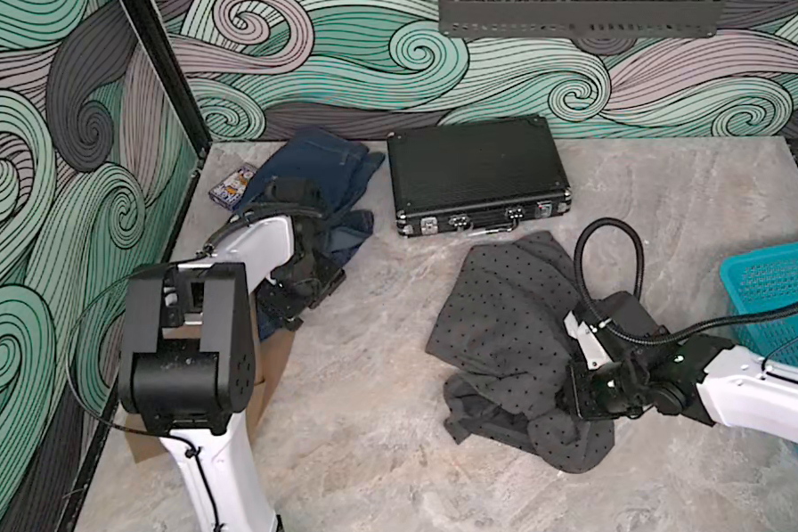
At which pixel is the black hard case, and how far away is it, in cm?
(473, 173), 112.9 cm
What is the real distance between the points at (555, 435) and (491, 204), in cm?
38.1
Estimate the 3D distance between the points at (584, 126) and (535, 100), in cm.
11.2
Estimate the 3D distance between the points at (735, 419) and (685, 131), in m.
0.767
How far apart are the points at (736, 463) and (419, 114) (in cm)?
77.4
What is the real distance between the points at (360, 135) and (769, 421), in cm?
88.4
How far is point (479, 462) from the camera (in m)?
0.856
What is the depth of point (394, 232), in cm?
109.0
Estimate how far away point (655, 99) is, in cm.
121.7
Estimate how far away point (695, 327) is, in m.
0.693
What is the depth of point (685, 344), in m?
0.668
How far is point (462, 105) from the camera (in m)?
1.218
